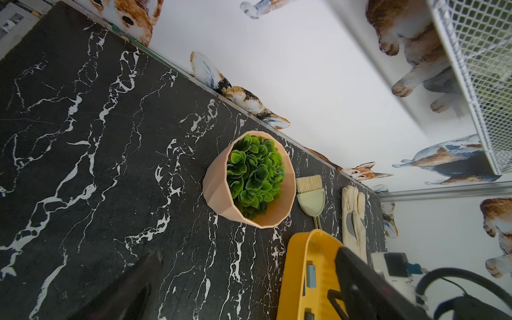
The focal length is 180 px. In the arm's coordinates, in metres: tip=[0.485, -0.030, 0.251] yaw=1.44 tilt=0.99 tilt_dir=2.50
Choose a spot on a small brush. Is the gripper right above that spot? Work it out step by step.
Small brush: pixel (310, 193)
Where the gripper would land: (158, 237)
Offset right in the image: about 0.370 m
Offset up in the image: about 0.092 m
Image right, in the arm's axes = (cos(yaw), sin(yaw)) = (cos(1.44), sin(1.44)) = (0.130, 0.991)
Image up, in the arm's axes = (-sin(yaw), cos(yaw)) = (-0.991, 0.130)
Move = offset right * image right + offset up * image up = 0.370 * (0.130, 0.991) + 0.092 * (-0.991, 0.130) = (-0.043, 0.379) m
New position = tip + move = (0.485, -0.030) + (-0.043, 0.379) = (0.442, 0.349) m
Distance to move = sqrt((-0.043)^2 + 0.379^2) = 0.381 m
Lined up (within 0.02 m)? 0.381 >= 0.02, so no
